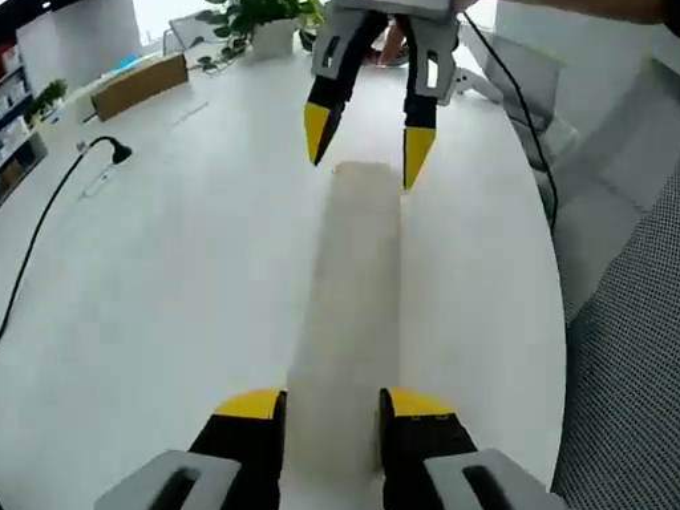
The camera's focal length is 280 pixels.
From this vantage point, how far off is the cardboard box at column 136, row 84?
roughly 520 mm
Between the white table at column 169, row 272 and the cardboard box at column 136, row 84, what's the distance?
roughly 729 mm
Give me the depth of the white table at column 169, row 272.
roughly 204 mm
Quick one: depth of the surface at column 134, row 428?
roughly 124 mm
